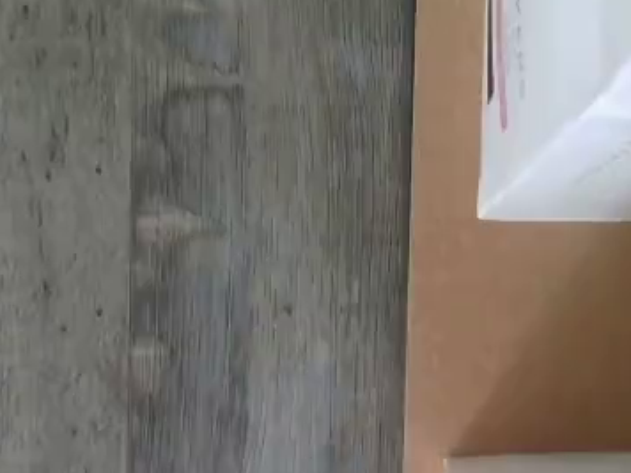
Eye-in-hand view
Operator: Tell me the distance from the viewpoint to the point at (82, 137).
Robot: 38.2 cm.
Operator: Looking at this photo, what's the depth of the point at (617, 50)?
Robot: 14.6 cm.
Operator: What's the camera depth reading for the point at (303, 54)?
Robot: 38.4 cm.
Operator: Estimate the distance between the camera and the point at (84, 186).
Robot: 38.0 cm.
